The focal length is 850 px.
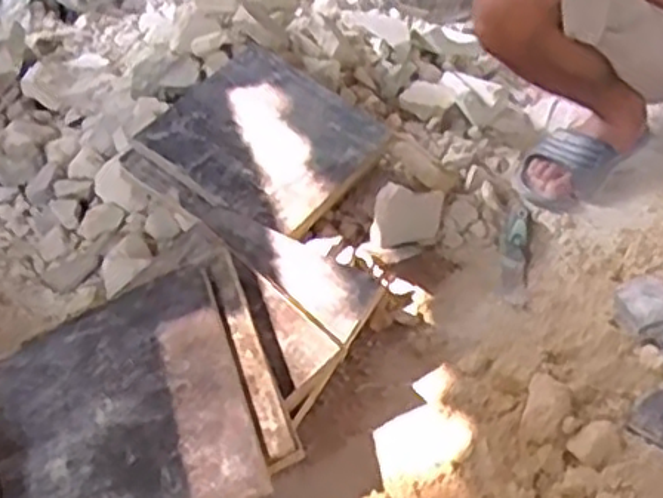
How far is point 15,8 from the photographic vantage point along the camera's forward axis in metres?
1.788

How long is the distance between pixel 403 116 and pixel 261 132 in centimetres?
30.7

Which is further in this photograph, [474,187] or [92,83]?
[92,83]

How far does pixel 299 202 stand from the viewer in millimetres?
1027

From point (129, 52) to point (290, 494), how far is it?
962 mm

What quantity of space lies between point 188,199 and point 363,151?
0.228 metres

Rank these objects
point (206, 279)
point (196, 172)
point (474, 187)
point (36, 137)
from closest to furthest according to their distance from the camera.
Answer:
1. point (206, 279)
2. point (196, 172)
3. point (474, 187)
4. point (36, 137)

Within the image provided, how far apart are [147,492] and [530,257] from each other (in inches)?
22.34

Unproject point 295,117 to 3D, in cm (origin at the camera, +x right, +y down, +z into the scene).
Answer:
(-4.6, -16.7, 108.9)

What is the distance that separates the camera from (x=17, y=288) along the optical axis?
1099mm

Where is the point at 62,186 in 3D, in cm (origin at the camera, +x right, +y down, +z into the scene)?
(-36.8, -8.6, 115.9)

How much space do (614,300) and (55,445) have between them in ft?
2.063

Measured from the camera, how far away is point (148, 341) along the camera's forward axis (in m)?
0.832

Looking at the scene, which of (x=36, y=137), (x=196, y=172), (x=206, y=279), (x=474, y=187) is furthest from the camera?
(x=36, y=137)

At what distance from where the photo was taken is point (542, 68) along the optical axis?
1.028 metres

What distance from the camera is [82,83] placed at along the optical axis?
1415 mm

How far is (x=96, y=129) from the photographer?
1.249m

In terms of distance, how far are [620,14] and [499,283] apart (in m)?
0.336

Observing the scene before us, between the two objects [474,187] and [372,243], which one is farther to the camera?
[474,187]

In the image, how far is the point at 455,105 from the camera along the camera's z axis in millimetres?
1272

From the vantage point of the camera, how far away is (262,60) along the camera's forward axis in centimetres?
116.3

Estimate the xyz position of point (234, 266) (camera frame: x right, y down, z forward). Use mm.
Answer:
(-101, 18, 883)

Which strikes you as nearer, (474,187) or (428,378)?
(428,378)
